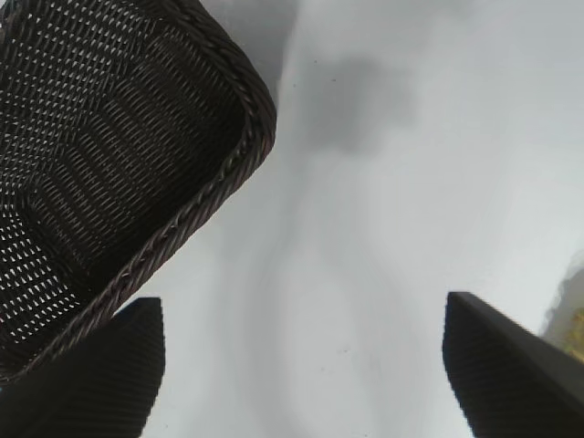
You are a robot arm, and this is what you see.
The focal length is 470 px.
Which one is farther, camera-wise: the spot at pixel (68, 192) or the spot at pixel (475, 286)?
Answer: spot at pixel (68, 192)
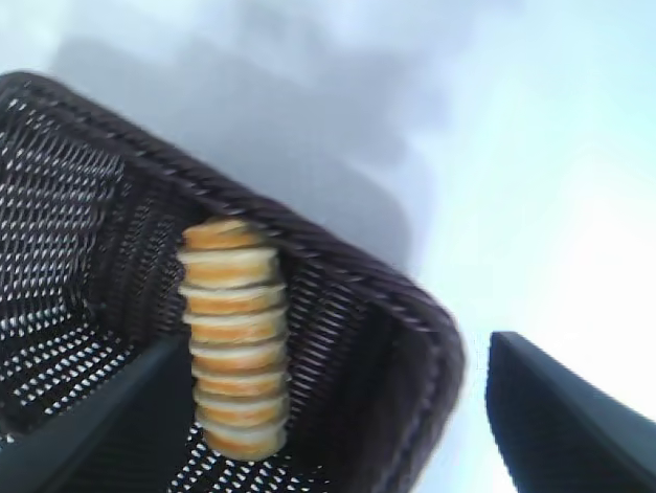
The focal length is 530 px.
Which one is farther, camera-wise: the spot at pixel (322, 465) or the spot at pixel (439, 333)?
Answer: spot at pixel (322, 465)
